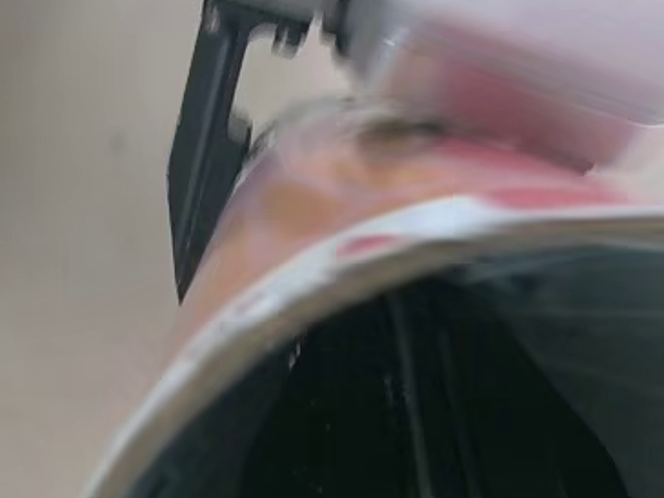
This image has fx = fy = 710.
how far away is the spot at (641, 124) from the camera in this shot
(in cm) 7.0 cm.
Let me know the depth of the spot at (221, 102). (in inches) 5.7 in.
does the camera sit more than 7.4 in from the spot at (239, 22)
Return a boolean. False
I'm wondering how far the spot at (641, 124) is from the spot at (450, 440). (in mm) 37 mm.
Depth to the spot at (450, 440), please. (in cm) 6.2 cm.
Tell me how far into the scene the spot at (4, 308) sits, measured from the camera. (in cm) 17.7 cm.
